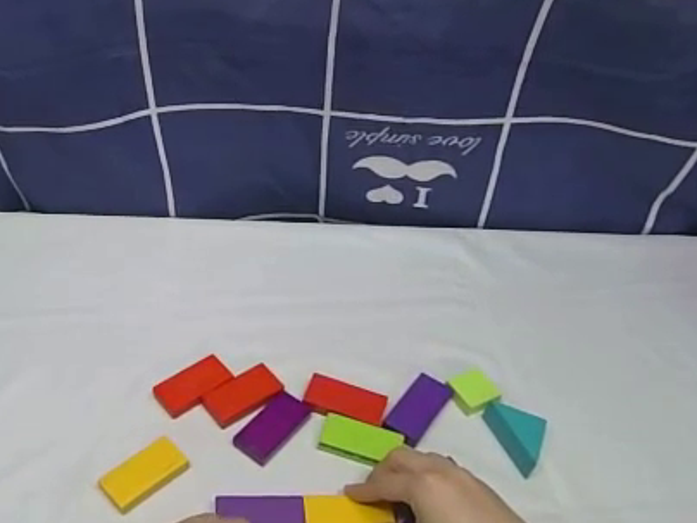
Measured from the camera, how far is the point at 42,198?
733mm

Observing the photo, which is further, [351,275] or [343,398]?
[351,275]

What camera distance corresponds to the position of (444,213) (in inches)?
30.96

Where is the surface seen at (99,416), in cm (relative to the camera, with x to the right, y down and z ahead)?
(-19.0, 13.2, 59.3)

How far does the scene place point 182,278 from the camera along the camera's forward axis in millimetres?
696

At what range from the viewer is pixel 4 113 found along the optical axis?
2.031 ft

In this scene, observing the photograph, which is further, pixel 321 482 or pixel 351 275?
pixel 351 275

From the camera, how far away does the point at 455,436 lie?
2.058 feet

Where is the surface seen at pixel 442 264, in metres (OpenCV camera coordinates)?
(0.081, 0.002, 0.747)

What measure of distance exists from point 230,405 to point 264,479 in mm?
68

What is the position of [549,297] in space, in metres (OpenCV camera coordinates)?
(0.168, 0.033, 0.732)

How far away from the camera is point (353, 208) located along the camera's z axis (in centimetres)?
79.2

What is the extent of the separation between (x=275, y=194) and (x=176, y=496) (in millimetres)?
349

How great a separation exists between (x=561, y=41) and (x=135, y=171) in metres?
0.376

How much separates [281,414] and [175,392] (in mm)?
84

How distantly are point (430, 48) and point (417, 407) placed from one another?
30.8 centimetres

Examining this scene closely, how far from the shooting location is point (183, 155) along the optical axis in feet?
2.347

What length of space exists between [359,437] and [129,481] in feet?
0.565

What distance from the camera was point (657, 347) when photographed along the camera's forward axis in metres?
0.711

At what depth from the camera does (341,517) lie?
0.561 meters
